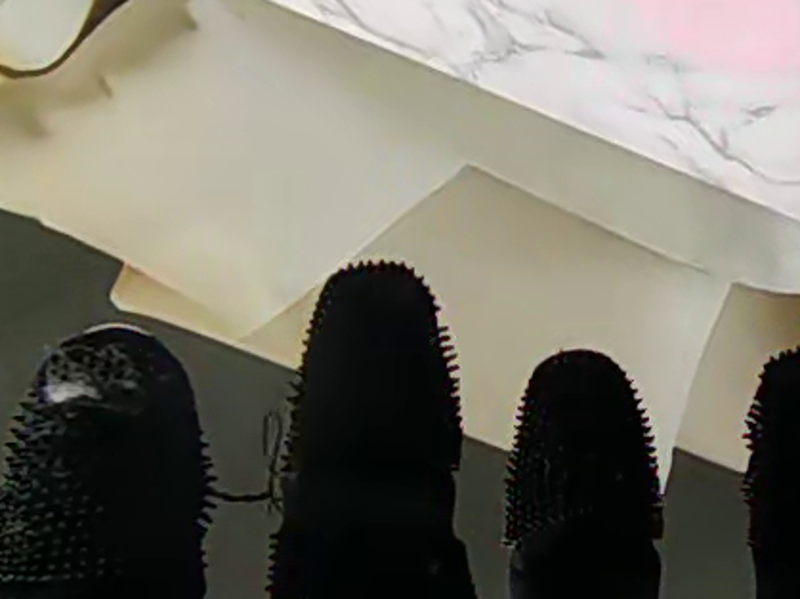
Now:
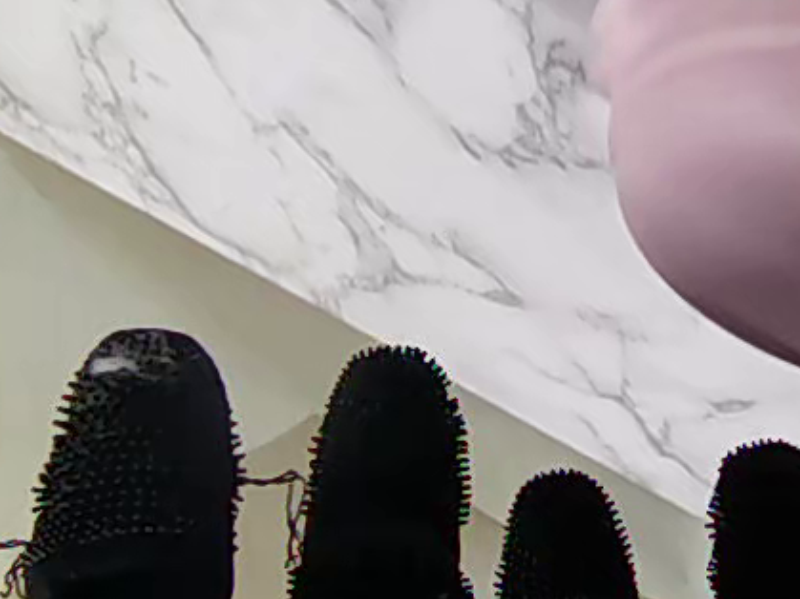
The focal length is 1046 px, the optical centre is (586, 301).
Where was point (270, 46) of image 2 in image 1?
out of view
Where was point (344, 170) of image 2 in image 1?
out of view
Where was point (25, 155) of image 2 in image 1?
out of view
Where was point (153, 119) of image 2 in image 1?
out of view
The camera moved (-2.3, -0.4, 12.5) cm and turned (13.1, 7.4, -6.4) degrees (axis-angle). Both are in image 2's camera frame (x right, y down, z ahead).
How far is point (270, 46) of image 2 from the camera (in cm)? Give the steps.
Same point in image 1: out of view, so can't triangulate
Estimated depth ≈ 22.6 cm
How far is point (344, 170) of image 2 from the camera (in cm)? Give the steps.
Same point in image 1: out of view, so can't triangulate
Estimated depth ≈ 26.5 cm
